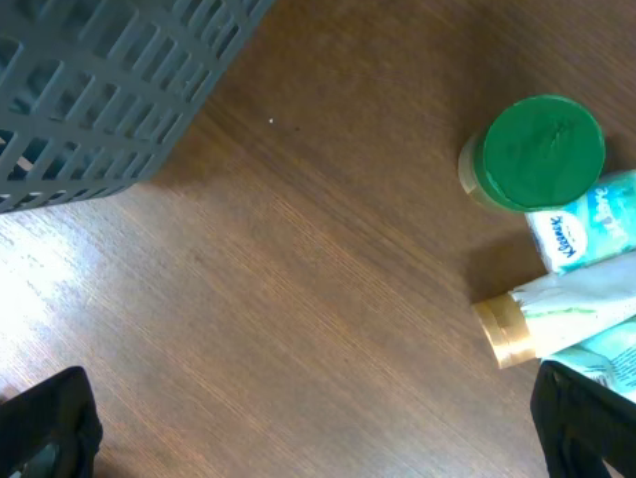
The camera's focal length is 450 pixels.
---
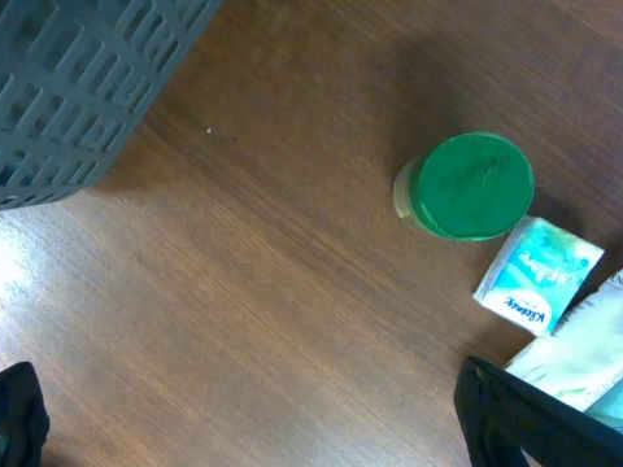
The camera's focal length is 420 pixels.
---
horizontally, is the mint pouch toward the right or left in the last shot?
right
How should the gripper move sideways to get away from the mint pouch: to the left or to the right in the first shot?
left
